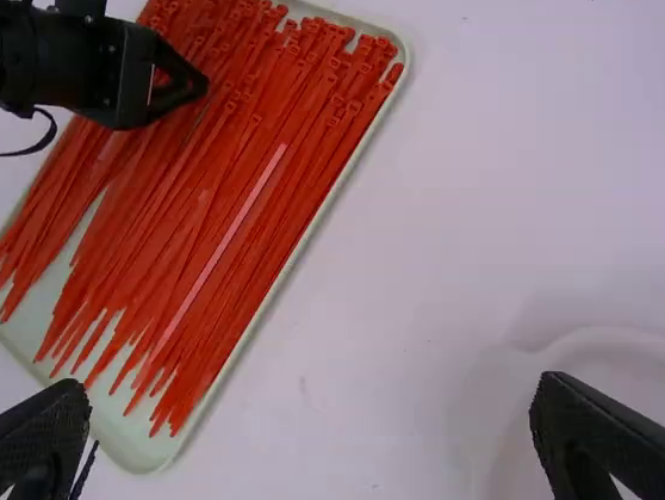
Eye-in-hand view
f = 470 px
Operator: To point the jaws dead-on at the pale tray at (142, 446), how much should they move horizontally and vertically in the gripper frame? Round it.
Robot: 12cm to the left, 22cm down
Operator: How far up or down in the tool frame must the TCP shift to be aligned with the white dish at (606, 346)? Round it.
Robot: 8cm down
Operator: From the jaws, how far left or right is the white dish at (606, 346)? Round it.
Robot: 15cm to the right
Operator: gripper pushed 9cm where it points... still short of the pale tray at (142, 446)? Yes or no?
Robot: yes
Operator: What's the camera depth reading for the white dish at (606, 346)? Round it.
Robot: 24cm
